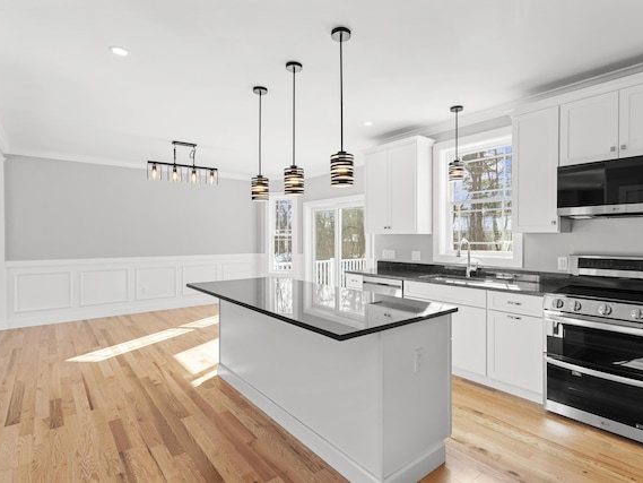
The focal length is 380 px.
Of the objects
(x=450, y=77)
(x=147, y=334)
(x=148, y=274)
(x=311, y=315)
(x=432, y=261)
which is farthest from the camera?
(x=148, y=274)

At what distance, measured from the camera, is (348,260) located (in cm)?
664

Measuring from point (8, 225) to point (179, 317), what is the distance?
272cm

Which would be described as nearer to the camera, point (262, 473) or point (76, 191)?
point (262, 473)

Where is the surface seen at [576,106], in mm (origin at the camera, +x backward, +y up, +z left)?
(-3024, 1082, -2056)

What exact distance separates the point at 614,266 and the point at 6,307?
7.35 m

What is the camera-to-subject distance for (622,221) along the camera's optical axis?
301 centimetres

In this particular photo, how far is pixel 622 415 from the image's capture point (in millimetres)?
2456

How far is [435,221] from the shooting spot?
4389mm

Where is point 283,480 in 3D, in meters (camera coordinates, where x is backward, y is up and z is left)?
(-2.13, -1.33, 0.21)

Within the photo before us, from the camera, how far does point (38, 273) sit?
229 inches

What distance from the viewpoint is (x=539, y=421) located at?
2.71m

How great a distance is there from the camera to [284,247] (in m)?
7.83

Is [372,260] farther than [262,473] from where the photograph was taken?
Yes

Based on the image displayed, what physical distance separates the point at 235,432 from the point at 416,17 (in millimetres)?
2952

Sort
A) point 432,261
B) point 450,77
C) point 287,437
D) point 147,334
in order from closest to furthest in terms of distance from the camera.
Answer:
point 287,437 → point 450,77 → point 432,261 → point 147,334

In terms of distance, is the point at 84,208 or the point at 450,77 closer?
the point at 450,77

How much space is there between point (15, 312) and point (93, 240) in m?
1.44

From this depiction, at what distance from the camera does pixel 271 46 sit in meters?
2.69

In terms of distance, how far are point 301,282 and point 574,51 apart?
108 inches

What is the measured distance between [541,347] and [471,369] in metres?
0.69

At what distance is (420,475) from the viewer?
2113 mm

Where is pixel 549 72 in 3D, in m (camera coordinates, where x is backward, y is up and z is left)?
(-3.06, 1.37, -1.86)
